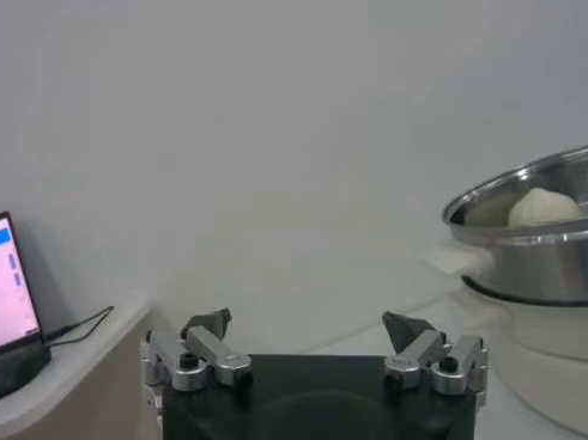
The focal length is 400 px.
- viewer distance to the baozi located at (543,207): 18 in.
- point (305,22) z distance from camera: 26 in.
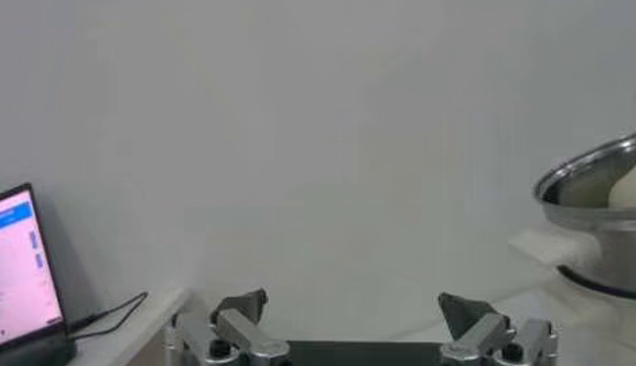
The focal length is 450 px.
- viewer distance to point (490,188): 27 in.
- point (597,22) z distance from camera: 25 in.
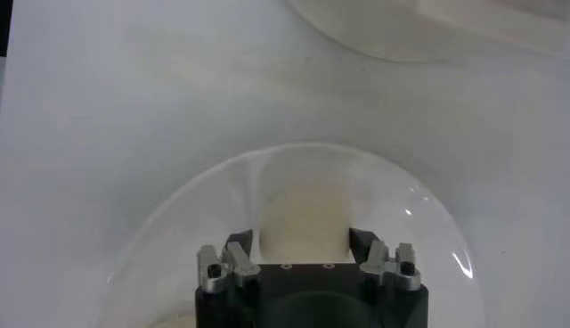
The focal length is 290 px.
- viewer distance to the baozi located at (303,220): 9 in.
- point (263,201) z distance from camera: 9 in.
